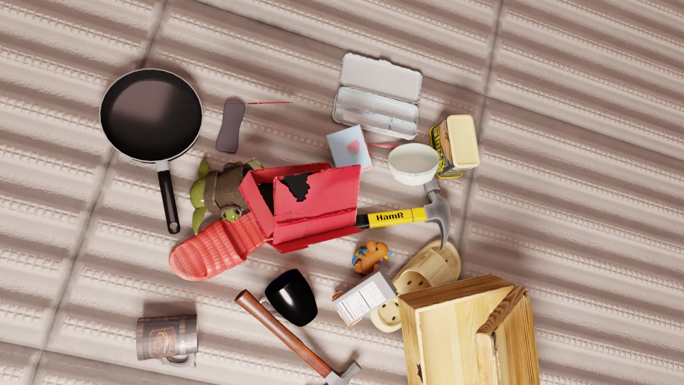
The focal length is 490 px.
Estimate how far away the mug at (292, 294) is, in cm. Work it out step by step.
Endpoints: (268, 284), (316, 315)
Physical span ~ 11.9 cm
Span in the image = sqrt((316 - 268)**2 + (315 - 284)**2) = 57 px
Depth = focal length * physical span / span in the image = 490 * 11.9 / 57 = 102.3 cm
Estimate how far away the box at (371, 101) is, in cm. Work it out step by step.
Endpoints: (335, 95), (418, 114)
Physical span ~ 20.4 cm
Span in the image = sqrt((418 - 335)**2 + (114 - 95)**2) = 85 px
Depth = focal length * physical span / span in the image = 490 * 20.4 / 85 = 117.6 cm
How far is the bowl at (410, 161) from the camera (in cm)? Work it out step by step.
Endpoints: (388, 164), (439, 164)
Physical span ~ 11.7 cm
Span in the image = 439 - 388 = 51 px
Depth = focal length * physical span / span in the image = 490 * 11.7 / 51 = 112.4 cm
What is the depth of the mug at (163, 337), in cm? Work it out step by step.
Endpoints: (135, 340), (197, 340)
Physical span ~ 12.1 cm
Span in the image = 197 - 135 = 62 px
Depth = focal length * physical span / span in the image = 490 * 12.1 / 62 = 95.6 cm
